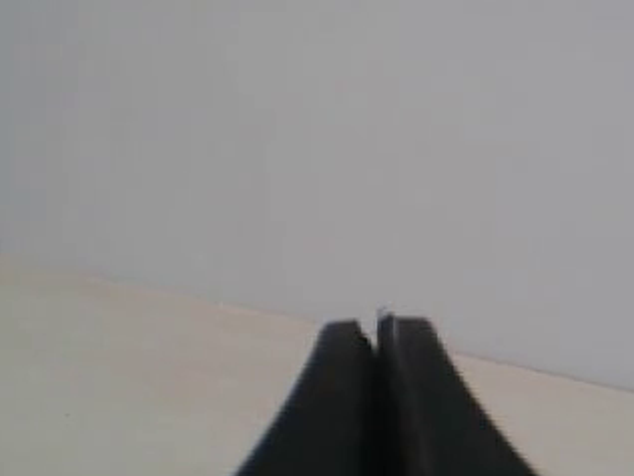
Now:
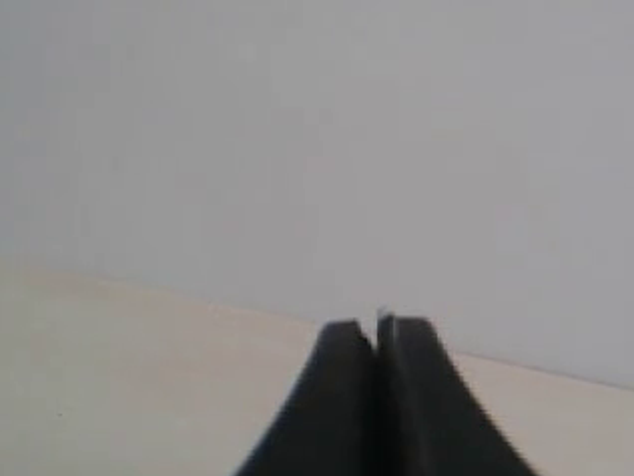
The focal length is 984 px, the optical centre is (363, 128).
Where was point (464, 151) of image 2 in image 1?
[468, 154]
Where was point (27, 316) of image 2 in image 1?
[30, 318]
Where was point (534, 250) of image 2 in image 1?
[539, 253]
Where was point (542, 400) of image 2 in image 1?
[547, 404]
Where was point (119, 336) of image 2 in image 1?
[123, 339]
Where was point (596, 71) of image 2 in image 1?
[601, 74]
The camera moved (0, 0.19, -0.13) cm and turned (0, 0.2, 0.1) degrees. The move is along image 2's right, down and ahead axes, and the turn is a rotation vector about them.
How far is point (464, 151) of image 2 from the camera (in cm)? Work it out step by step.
Match in image 1: (468, 154)
Lens distortion: small
Corrected for the turn = (468, 154) rotated by (0, -0.2, -0.1) degrees = (465, 154)
Parallax in y = 154 - 151 = 3 px, too small to triangulate
Depth by eye ≈ 68.3 cm
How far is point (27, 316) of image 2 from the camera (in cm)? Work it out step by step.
Match in image 1: (30, 318)
Lens distortion: small
Corrected for the turn = (30, 318) rotated by (0, -0.2, -0.1) degrees = (26, 319)
Parallax in y = 319 - 316 = 3 px, too small to triangulate
Depth by eye ≈ 70.1 cm
